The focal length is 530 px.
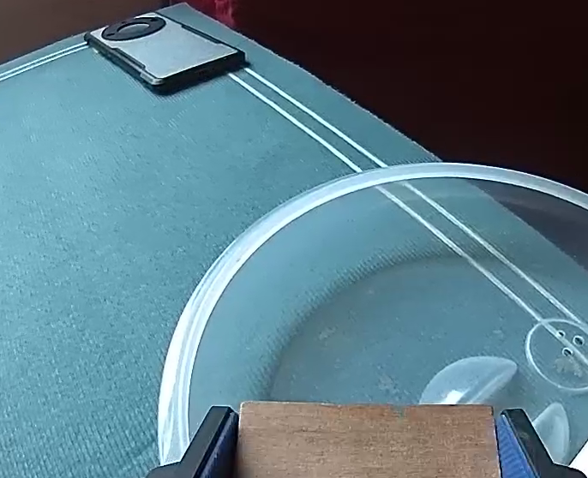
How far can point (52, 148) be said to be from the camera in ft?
1.020

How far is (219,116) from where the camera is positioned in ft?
1.077

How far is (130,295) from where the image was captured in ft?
0.735

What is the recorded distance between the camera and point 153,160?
11.67 inches

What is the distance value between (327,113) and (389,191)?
115mm

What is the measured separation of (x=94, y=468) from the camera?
16.7 centimetres

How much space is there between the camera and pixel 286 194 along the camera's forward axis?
0.272m

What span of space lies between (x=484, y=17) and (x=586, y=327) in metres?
0.534

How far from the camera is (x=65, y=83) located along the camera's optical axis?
1.243 feet

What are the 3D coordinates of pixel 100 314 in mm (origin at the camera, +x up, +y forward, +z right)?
(-31, 216, -84)

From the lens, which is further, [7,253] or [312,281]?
[7,253]

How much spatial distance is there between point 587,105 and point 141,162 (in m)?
0.951

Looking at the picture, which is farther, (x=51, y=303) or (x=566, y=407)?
(x=51, y=303)

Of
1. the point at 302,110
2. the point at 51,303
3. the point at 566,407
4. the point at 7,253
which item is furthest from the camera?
the point at 302,110

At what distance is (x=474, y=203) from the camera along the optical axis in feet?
0.867

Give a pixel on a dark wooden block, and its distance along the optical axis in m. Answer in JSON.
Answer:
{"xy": [363, 477], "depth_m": 0.103}

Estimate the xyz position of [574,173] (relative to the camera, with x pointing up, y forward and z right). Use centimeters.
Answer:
(15.6, 104.9, 61.5)

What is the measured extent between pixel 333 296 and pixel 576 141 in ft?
3.172
